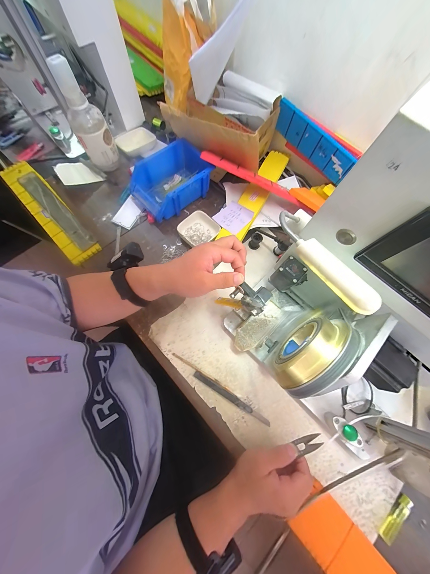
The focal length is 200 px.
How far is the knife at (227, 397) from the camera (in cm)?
38.1
